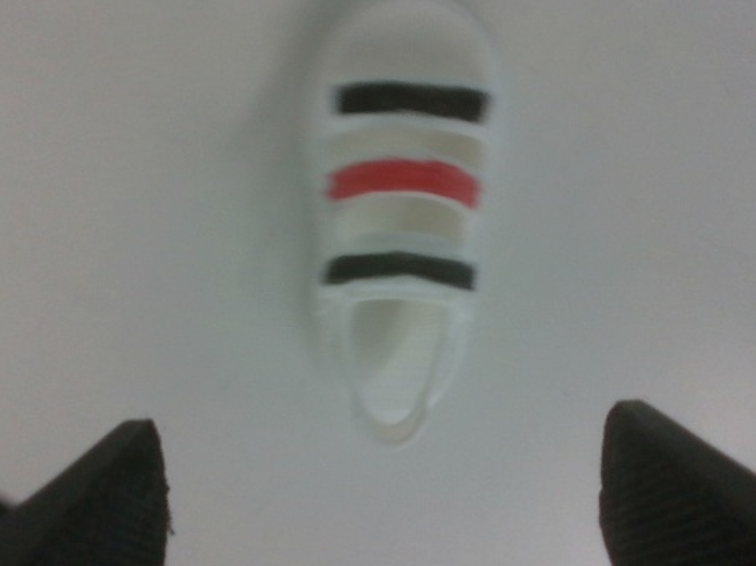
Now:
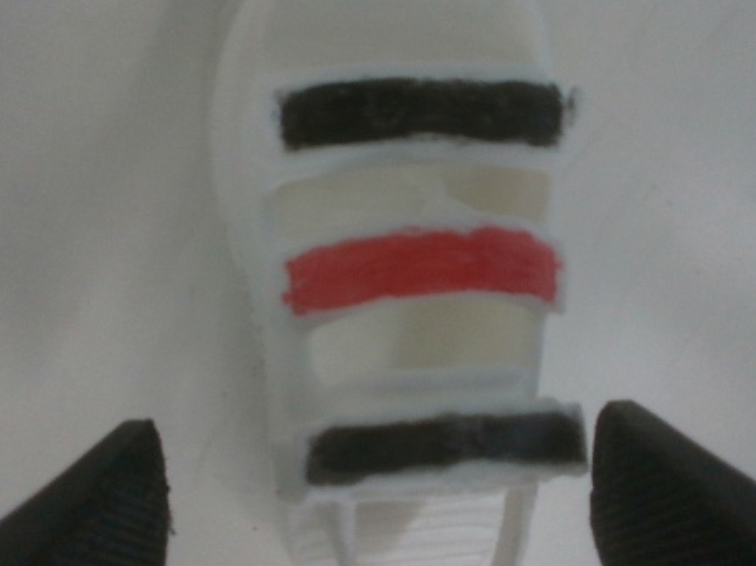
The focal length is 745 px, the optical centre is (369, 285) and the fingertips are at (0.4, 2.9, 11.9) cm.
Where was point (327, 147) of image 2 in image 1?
[358, 115]
